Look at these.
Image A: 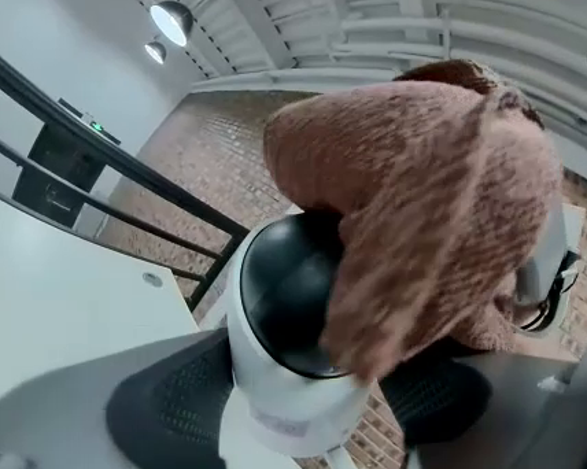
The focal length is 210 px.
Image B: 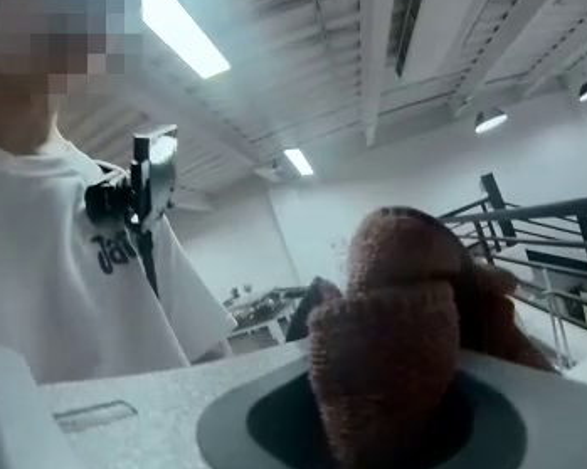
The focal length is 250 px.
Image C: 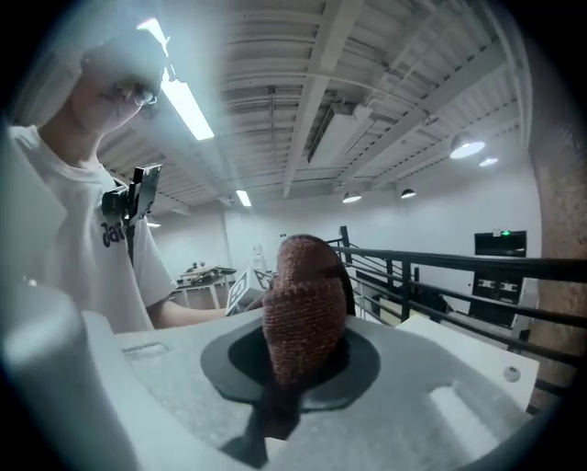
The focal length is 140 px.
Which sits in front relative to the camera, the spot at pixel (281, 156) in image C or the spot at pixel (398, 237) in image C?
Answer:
the spot at pixel (281, 156) in image C
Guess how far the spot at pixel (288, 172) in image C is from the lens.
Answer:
3.16 m
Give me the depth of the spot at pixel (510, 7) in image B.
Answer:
1.48 m
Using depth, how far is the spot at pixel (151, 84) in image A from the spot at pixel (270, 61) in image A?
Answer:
3.73 m
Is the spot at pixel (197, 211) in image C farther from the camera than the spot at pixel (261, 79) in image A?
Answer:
yep
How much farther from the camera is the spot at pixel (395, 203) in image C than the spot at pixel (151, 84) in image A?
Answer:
1.56 m
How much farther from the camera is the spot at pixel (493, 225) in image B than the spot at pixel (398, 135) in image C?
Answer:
1.17 m
